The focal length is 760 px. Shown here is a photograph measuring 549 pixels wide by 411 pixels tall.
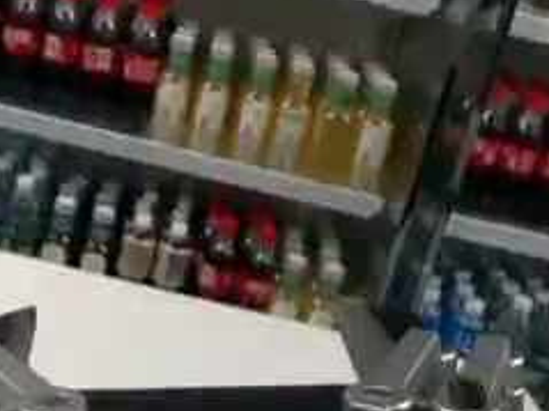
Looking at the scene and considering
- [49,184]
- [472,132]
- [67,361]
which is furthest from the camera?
[49,184]

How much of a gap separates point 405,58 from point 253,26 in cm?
36.6

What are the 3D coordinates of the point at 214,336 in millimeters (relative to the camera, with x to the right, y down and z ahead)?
(-47, 99, 587)

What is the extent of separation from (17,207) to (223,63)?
46.0 centimetres

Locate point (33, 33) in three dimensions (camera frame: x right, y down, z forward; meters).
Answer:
(-0.423, -0.301, 1.277)

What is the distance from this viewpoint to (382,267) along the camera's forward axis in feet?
4.43

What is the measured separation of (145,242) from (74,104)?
0.922 feet

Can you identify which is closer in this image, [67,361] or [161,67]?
[67,361]

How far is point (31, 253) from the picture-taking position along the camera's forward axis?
138.2cm

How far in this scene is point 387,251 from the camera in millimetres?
1335

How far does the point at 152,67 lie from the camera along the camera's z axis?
4.281ft

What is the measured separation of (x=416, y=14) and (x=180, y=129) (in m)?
0.49

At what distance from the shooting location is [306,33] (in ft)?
5.38

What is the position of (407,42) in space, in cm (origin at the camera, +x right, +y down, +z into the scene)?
(24.3, -30.5, 144.6)

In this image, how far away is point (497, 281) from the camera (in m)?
1.54

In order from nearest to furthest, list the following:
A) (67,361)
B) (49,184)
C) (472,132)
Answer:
(67,361), (472,132), (49,184)

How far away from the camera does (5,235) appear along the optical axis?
1.36m

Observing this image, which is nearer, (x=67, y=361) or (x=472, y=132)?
(x=67, y=361)

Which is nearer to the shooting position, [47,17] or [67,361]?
[67,361]

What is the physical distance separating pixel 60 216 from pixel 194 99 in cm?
32.6

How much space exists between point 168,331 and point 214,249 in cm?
81.6

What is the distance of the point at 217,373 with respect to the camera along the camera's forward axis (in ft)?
1.76

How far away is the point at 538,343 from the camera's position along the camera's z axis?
150.0 cm
